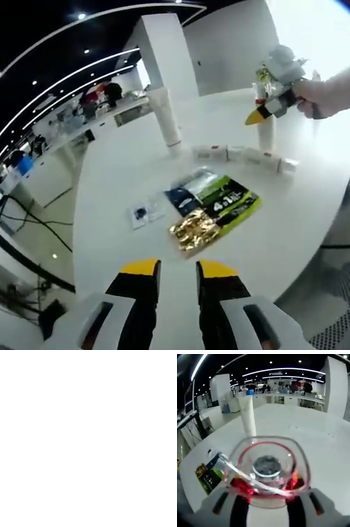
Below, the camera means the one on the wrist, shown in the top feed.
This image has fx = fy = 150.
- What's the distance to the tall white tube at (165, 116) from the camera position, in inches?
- Approximately 14.1in.
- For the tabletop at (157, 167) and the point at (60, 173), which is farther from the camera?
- The point at (60, 173).
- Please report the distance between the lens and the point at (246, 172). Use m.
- Approximately 0.290m.
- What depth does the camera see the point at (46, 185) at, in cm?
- Approximately 196.5cm.
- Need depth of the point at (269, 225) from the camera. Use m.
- Approximately 0.186m.
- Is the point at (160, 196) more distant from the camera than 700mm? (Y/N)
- N.
